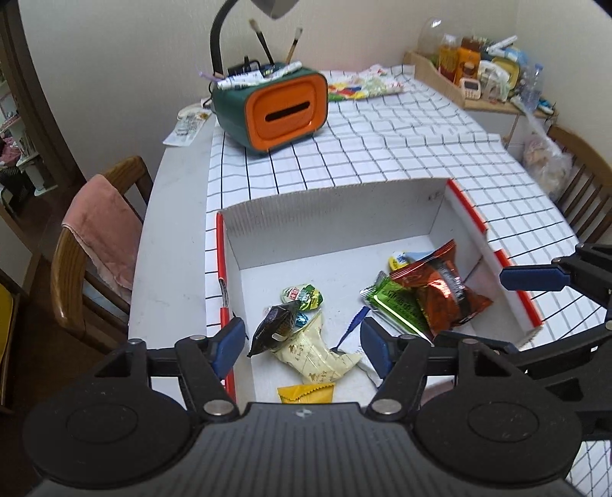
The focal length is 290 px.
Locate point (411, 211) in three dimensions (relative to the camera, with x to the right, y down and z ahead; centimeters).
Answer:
(14.0, -5.5, 34.7)

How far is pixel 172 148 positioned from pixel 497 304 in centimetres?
67.9

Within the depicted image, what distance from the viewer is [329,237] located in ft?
1.168

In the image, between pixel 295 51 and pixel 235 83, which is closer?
pixel 235 83

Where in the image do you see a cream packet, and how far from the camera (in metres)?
(314,351), 0.255 metres

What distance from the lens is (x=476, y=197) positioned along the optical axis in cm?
44.5

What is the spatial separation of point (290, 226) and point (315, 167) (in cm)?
21.5

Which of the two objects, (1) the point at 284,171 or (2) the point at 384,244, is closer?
(2) the point at 384,244

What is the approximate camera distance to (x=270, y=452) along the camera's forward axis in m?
0.046

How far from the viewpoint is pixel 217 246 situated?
0.262 metres

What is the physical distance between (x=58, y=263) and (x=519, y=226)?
2.648ft

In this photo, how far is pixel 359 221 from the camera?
0.344 metres

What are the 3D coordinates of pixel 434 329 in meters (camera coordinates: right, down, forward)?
(0.134, 0.076, 0.265)

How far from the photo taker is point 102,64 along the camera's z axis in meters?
0.569

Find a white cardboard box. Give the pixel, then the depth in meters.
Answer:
(332,213), 0.327 meters

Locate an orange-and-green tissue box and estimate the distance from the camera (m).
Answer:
(283,107), 0.467 m

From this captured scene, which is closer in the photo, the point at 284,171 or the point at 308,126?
the point at 284,171

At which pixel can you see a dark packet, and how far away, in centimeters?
(275, 325), 24.7 centimeters

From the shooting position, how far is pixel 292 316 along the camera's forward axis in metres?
0.259

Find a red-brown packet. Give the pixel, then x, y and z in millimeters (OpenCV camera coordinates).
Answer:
(443, 290), at (141, 35, 261)

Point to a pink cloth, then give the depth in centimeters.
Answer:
(103, 229), 48.4 centimeters

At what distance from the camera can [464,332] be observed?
0.974 ft

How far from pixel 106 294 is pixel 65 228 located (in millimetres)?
171
